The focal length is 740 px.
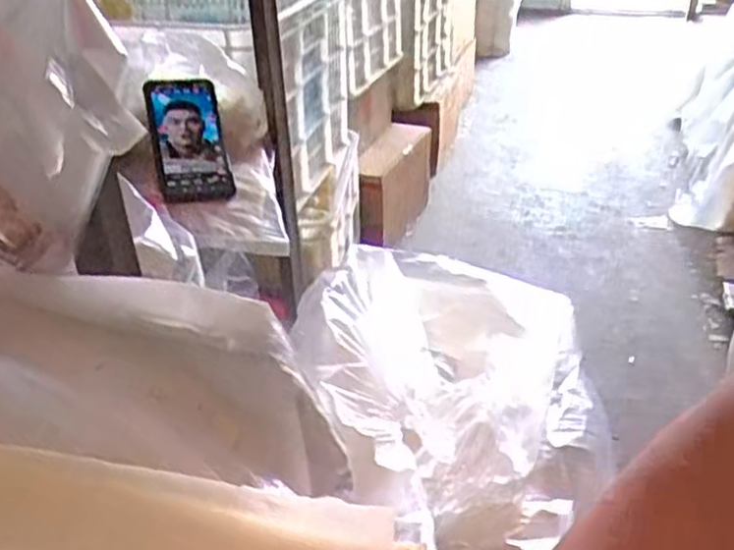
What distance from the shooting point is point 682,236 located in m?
1.730

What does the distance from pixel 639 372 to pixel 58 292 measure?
1.151 m

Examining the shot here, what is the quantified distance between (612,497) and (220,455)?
9.69 inches

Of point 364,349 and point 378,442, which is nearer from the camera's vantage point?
point 378,442

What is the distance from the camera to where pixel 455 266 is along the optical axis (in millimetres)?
1073

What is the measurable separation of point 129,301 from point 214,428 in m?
0.109

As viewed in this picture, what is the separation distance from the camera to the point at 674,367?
4.697 ft

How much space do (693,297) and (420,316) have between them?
2.753 feet

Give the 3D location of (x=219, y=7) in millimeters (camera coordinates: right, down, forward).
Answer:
(-268, -488, 1355)

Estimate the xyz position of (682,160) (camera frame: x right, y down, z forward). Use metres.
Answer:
(0.814, -0.295, 1.921)

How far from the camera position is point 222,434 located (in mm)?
512

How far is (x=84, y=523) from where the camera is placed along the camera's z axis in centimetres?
41.5

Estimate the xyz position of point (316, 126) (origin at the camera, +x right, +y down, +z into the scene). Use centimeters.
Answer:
(-8.7, -25.9, 129.7)

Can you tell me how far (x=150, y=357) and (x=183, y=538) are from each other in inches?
6.02

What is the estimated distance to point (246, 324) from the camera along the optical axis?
502mm

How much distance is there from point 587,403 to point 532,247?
37.50 inches

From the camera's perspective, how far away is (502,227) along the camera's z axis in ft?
6.136

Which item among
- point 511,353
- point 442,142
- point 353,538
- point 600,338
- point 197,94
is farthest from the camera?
point 442,142

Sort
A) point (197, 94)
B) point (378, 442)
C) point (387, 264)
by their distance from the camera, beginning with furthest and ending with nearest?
point (387, 264) > point (197, 94) > point (378, 442)

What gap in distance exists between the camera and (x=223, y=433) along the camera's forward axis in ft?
1.678

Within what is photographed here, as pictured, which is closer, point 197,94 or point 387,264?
point 197,94

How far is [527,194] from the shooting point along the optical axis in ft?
6.393

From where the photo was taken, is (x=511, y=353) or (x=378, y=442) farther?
(x=511, y=353)
